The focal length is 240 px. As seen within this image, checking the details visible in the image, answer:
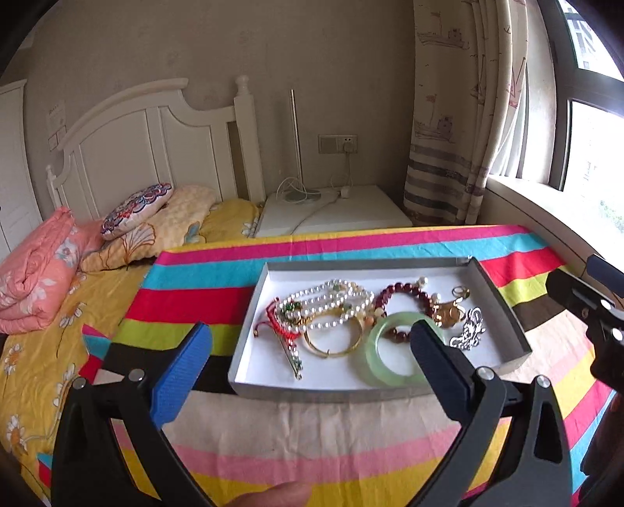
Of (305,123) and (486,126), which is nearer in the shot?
(486,126)

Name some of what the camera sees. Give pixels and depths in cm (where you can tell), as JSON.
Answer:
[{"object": "red cord bracelet", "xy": [273, 316]}, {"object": "bright multicoloured striped cloth", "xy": [218, 281], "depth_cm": 33.6}]

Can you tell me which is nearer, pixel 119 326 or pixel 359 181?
pixel 119 326

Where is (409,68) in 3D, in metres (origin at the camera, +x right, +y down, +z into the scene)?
(0.454, -0.864, 0.783)

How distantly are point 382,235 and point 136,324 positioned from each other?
422 millimetres

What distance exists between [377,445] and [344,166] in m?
1.083

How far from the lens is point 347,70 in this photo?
0.803m

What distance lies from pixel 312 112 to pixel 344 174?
32.8 cm

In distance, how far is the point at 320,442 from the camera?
15.2 centimetres

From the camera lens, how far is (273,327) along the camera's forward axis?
230mm

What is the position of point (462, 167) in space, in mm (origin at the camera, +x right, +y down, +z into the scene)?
(523, -308, 670)

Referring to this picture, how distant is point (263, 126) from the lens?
0.937 metres

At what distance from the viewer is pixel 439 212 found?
78.6cm

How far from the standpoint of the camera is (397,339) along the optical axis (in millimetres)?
226

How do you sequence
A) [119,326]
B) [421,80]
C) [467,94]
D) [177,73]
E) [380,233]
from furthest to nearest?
1. [177,73]
2. [421,80]
3. [467,94]
4. [380,233]
5. [119,326]

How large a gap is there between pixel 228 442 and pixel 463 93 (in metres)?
0.989

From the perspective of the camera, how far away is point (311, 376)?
0.205 m

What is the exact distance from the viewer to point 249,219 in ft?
2.932
